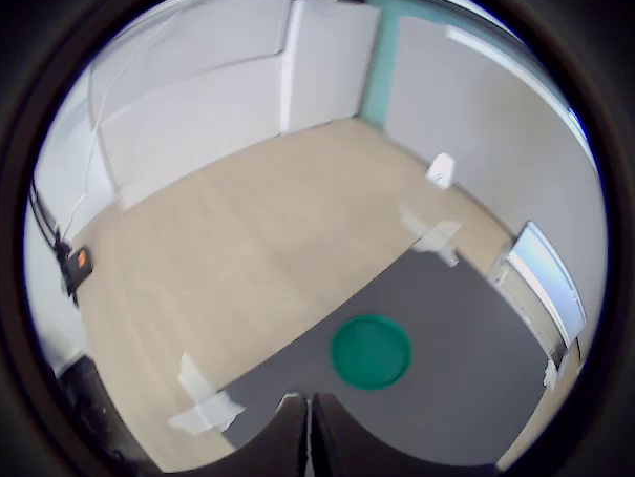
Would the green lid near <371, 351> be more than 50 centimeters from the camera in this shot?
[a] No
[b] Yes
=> [a] No
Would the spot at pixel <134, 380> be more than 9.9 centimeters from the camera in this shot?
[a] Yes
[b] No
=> [a] Yes
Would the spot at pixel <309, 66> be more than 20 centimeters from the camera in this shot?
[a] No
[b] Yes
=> [b] Yes
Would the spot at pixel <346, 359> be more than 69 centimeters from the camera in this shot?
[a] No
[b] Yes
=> [a] No
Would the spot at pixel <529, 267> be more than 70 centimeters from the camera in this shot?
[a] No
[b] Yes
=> [a] No
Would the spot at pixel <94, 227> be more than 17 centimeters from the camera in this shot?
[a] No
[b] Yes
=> [b] Yes
